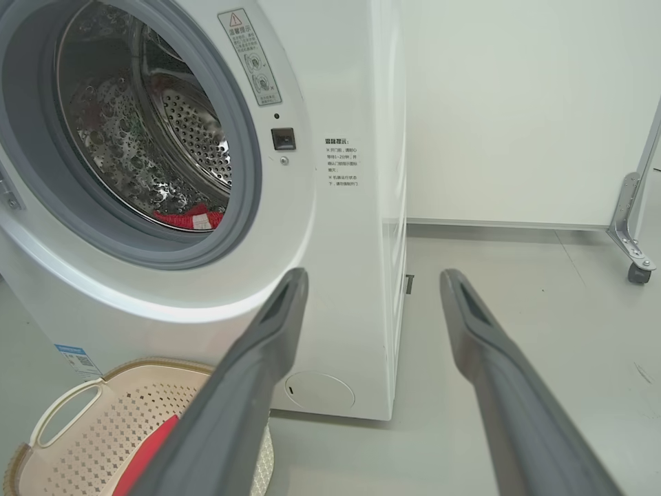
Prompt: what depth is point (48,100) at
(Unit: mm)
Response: Relative to the camera, point (48,100) sits at a depth of 412 mm.

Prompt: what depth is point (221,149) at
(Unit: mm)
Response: Relative to the camera, point (221,149) sits at a depth of 708 mm.

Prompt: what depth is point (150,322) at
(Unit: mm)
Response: Relative to the camera, point (150,322) sits at a depth of 472 mm.

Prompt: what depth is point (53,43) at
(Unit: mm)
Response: Relative to the camera, point (53,43) sits at a depth of 382 mm.

